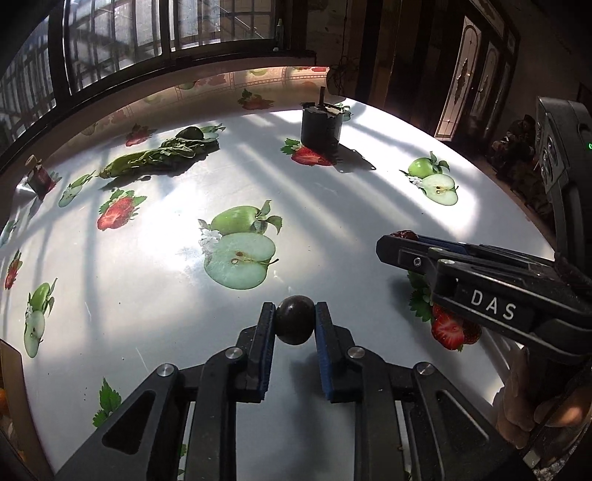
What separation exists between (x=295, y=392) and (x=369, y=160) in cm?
29.4

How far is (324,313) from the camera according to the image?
10.6 cm

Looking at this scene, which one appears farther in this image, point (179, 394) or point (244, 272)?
point (244, 272)

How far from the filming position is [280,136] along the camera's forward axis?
0.323 m

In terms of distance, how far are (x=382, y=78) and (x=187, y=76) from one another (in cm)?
96.8

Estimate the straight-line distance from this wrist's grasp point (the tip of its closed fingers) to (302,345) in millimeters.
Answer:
30

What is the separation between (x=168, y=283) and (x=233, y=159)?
0.186 meters

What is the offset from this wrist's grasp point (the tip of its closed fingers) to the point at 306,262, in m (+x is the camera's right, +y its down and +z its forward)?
(0.009, -0.025, 0.050)

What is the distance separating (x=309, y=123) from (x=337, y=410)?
31.3cm

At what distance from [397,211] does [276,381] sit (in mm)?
200

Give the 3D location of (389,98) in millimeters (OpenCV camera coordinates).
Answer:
(504, -798, 938)

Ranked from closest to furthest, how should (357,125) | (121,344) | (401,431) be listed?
(401,431) → (121,344) → (357,125)

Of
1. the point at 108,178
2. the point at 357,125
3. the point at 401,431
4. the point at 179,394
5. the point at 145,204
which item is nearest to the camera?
the point at 179,394

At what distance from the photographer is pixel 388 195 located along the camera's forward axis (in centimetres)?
24.1

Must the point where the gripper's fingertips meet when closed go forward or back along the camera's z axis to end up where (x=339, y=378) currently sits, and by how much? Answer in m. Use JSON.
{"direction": "back", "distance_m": 0.064}

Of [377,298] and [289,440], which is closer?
[289,440]

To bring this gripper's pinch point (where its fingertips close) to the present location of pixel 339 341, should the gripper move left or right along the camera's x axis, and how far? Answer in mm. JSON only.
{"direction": "right", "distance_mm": 18}

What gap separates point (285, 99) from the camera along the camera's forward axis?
448mm

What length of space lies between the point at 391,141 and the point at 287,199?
228 mm

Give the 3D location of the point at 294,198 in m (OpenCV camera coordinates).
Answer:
(0.000, -0.051, 0.227)

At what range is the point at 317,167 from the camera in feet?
0.881

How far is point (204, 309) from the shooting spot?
15.0cm

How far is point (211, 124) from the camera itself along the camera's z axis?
14.09 inches

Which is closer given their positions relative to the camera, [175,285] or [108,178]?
[175,285]

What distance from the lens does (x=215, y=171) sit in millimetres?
256

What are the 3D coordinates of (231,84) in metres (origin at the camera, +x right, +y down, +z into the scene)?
(-0.142, -0.366, 0.396)

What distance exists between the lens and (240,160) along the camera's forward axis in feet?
0.900
